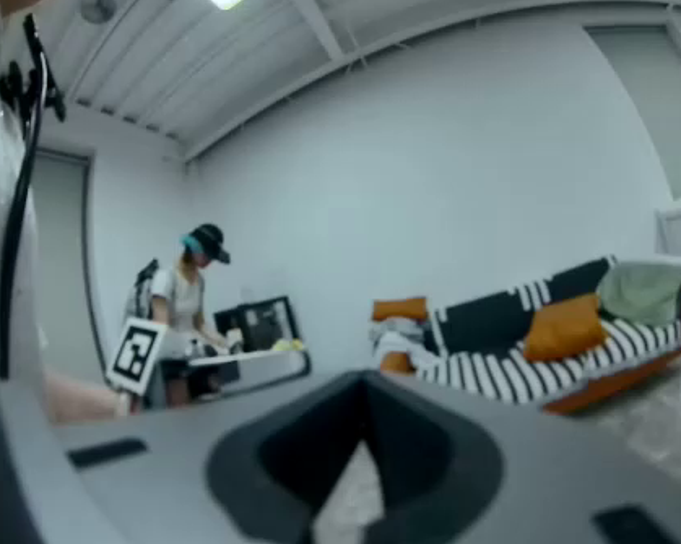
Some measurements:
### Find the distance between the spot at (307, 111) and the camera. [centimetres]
about 184.3 centimetres

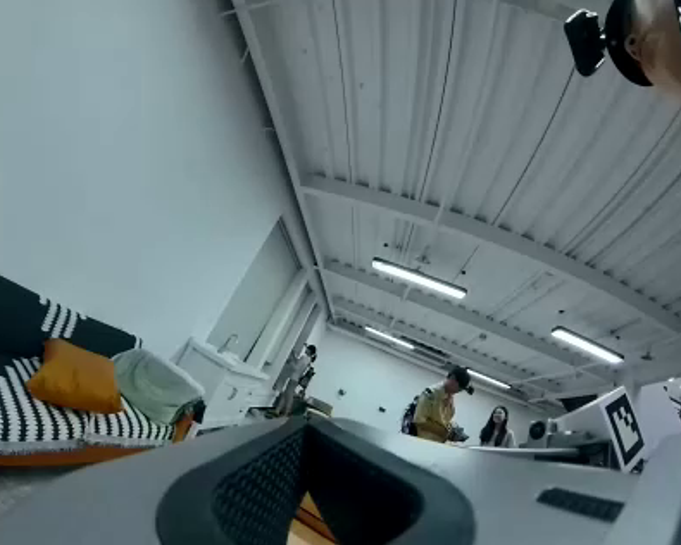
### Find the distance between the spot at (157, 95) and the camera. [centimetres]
about 111.0 centimetres

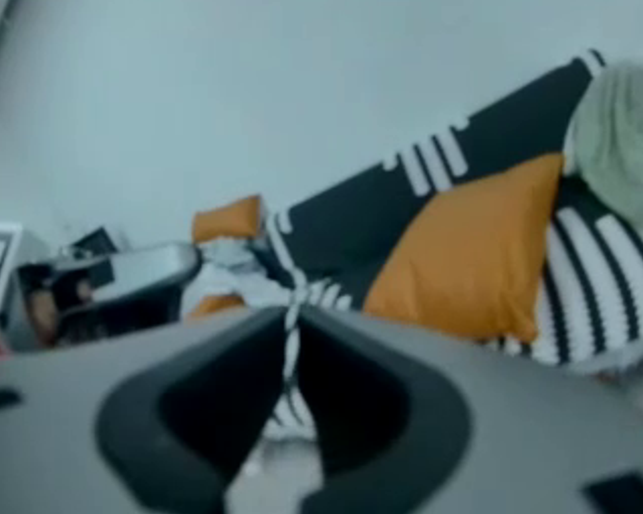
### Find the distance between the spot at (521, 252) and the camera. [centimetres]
about 47.5 centimetres

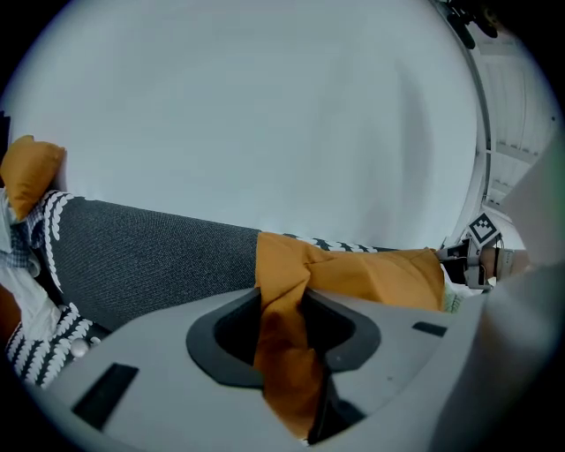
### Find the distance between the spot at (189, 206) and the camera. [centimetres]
about 19.4 centimetres

